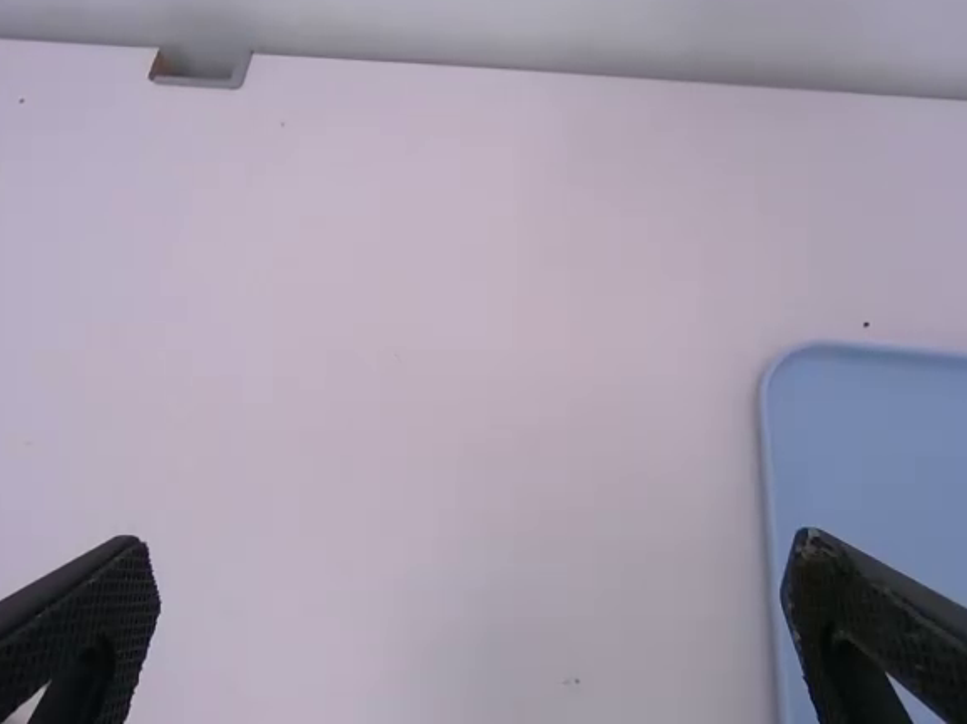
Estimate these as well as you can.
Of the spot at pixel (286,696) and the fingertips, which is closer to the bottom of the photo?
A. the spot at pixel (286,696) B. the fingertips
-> A.
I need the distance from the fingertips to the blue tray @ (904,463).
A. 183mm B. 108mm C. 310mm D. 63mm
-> C.
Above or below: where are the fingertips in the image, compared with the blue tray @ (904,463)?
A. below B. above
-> A.
